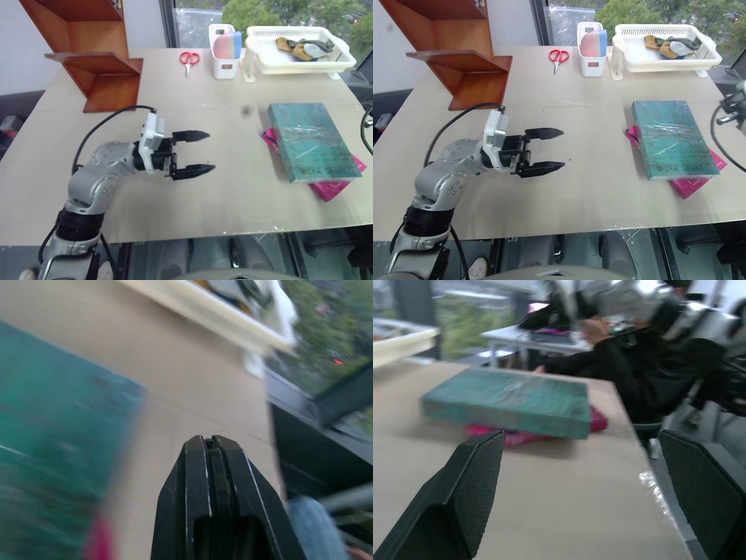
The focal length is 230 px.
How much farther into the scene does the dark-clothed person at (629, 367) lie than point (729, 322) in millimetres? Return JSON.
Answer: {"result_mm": 527}
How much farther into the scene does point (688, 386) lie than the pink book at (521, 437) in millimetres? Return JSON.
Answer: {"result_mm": 504}
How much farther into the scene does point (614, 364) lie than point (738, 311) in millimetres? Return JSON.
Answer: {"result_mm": 489}
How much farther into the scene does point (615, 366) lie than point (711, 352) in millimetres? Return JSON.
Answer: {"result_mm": 488}
